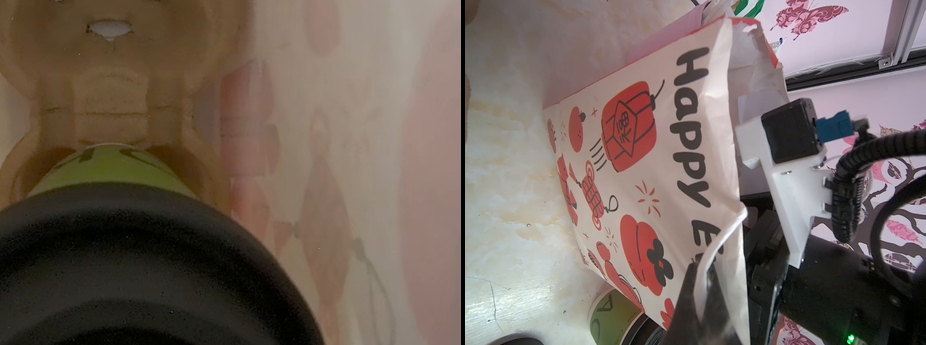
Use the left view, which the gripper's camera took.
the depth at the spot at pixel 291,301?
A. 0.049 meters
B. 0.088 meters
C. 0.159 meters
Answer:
B. 0.088 meters
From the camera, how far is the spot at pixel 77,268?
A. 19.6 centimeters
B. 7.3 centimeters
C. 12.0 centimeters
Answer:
B. 7.3 centimeters
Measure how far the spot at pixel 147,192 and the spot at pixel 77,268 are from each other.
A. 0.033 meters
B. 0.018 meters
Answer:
B. 0.018 meters
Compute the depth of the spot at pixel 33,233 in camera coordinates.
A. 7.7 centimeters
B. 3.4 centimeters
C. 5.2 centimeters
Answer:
A. 7.7 centimeters
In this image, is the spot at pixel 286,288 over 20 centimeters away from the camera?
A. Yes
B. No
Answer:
B. No
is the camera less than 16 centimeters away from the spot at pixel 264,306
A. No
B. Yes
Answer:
B. Yes
